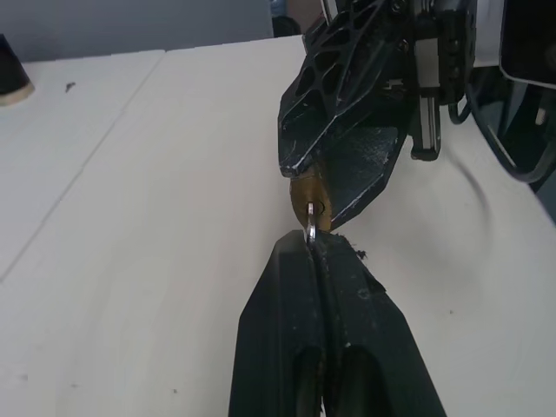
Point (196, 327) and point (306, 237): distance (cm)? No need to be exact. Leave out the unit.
14

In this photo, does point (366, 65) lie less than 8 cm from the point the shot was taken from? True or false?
false

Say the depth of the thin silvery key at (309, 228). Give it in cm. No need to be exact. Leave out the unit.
9

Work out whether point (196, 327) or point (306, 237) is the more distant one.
point (196, 327)

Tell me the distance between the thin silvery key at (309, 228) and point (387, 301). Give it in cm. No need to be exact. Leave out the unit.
3

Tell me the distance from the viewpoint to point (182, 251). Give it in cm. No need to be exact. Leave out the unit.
24

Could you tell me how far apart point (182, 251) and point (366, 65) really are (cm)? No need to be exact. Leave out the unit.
18

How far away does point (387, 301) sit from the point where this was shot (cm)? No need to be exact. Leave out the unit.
7

